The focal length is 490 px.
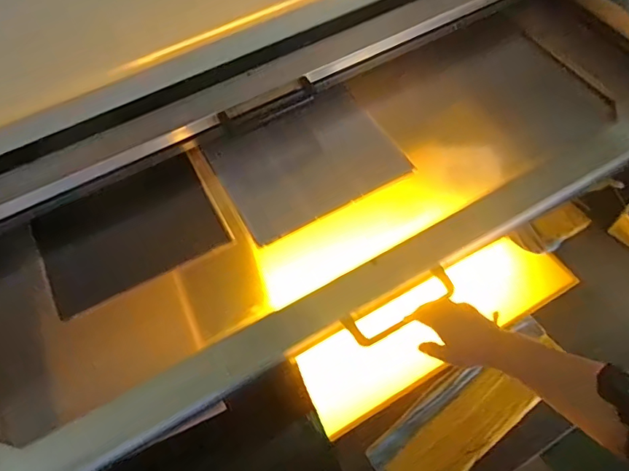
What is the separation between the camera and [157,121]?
103.1 cm

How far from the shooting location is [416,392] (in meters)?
0.873

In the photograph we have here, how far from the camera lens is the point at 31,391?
0.823m

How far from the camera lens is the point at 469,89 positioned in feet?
3.961

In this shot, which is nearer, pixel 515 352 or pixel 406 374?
pixel 515 352

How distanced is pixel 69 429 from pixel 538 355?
2.328 feet

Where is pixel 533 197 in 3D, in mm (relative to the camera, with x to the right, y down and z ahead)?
(517, -89, 1142)

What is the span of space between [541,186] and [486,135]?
0.180 meters

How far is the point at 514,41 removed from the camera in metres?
1.193

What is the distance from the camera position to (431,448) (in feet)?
2.791

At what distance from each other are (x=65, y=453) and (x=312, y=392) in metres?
0.415

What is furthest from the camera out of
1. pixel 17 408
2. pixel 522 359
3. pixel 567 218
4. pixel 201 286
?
pixel 567 218

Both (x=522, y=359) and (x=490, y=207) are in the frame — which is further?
(x=490, y=207)

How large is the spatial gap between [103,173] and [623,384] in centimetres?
95.8

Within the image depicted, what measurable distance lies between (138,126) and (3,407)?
56.0cm

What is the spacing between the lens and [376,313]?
87.3cm

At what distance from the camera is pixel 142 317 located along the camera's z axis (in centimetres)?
90.3

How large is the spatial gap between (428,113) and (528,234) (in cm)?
39.3

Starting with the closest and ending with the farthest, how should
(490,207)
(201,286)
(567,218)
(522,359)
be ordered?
1. (522,359)
2. (201,286)
3. (567,218)
4. (490,207)

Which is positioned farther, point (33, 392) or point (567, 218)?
point (567, 218)

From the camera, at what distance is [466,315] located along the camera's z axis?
66.6cm

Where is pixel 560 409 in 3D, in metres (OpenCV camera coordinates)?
(0.285, 0.202, 0.560)

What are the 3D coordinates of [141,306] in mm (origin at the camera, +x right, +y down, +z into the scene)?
(-312, 128, 907)
